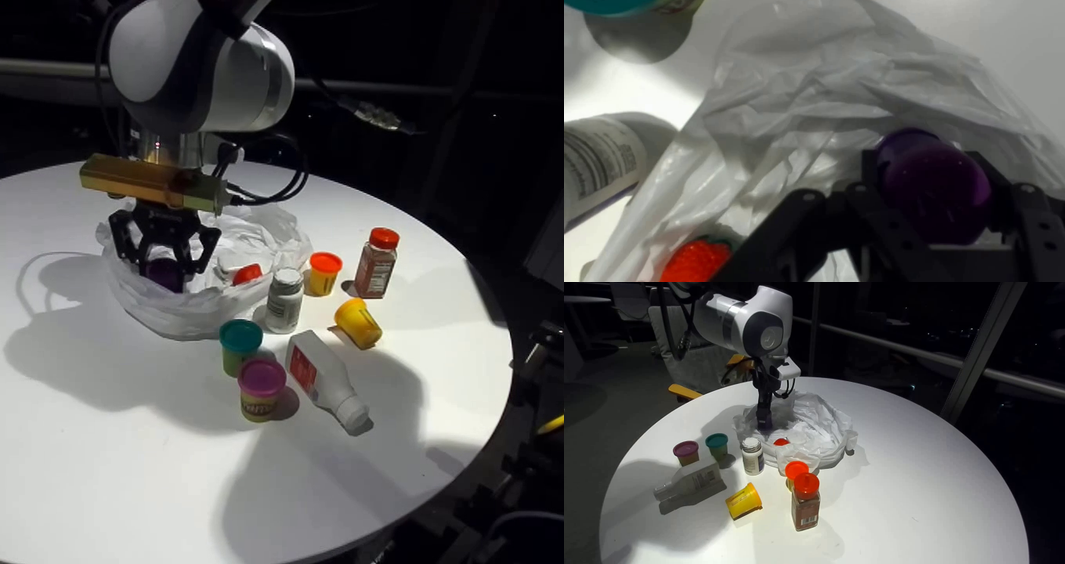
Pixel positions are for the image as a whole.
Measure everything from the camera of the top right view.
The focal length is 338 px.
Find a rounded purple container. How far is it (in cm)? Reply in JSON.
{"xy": [935, 187], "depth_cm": 13.1}
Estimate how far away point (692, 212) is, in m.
0.163
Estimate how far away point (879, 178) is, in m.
0.140
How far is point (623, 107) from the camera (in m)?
0.181
